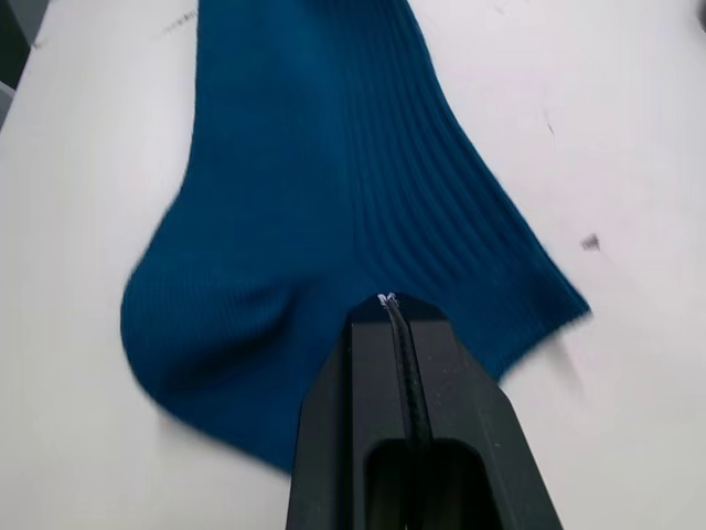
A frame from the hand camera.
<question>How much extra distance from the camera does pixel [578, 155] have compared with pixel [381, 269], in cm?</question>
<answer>2.2 cm</answer>
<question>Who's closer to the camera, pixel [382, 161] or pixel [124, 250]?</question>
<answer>pixel [124, 250]</answer>
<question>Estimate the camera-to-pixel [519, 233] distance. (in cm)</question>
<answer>11.3 cm</answer>
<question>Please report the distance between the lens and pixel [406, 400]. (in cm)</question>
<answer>6.2 cm</answer>
